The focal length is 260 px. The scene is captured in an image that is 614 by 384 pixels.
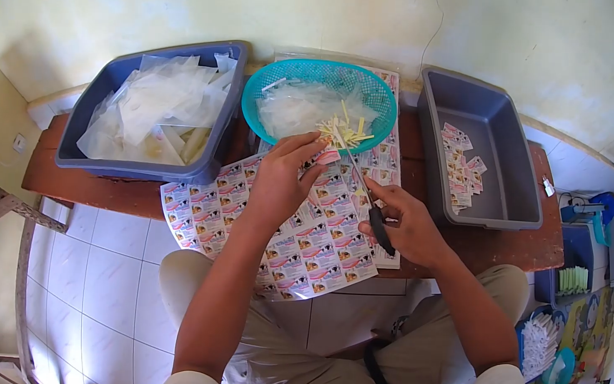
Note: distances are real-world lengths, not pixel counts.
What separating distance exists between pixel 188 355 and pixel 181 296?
0.102m

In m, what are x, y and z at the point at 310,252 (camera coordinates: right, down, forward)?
(0.007, 0.117, 0.487)

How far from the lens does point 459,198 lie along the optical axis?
52.7 cm

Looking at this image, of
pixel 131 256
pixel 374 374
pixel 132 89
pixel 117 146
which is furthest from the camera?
pixel 131 256

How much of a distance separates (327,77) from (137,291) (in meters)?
0.911

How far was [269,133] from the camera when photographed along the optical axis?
0.505 metres

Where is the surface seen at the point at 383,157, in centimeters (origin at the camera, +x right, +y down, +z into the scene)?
(17.6, -7.9, 56.6)

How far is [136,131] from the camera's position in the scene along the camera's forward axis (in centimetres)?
42.8

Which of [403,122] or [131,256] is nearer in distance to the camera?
[403,122]

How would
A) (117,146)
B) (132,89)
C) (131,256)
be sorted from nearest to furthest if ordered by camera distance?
(117,146), (132,89), (131,256)

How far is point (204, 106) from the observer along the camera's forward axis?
0.532 m

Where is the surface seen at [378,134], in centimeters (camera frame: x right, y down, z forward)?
(14.5, -11.7, 49.6)

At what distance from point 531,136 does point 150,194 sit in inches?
44.34

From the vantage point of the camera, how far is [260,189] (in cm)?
32.6

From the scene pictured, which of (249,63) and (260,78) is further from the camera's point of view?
(249,63)

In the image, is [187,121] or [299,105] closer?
[187,121]

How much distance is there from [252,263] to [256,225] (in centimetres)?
5.0

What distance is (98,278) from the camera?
70.4 centimetres

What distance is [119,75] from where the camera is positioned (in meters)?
0.545

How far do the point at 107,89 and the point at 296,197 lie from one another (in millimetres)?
690

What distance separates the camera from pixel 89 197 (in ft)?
1.685

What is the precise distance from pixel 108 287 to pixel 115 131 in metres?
0.613

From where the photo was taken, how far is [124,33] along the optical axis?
46.8 cm
